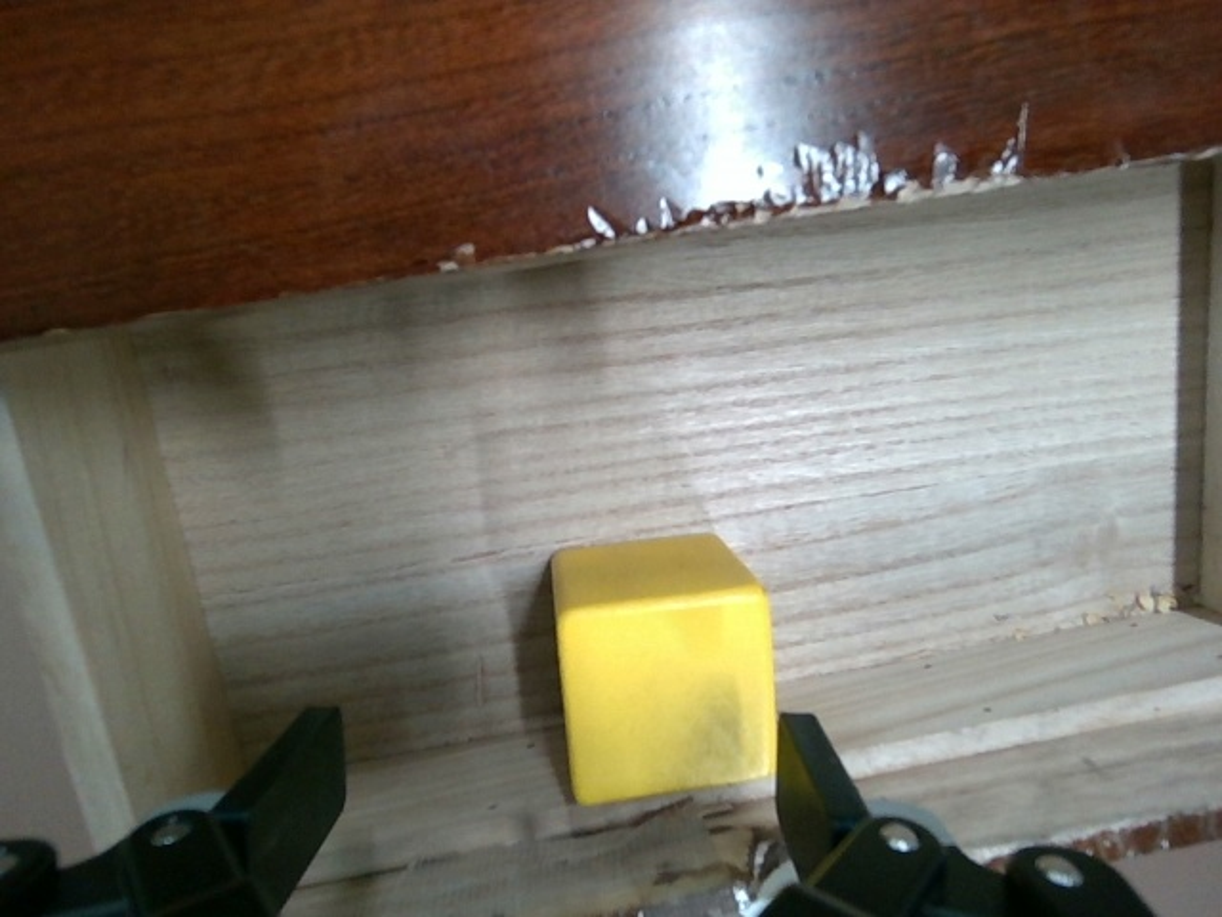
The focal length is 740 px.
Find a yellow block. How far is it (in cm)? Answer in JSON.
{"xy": [663, 621], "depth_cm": 16.4}
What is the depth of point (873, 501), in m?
0.22
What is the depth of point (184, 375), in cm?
19.1
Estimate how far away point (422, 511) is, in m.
0.20
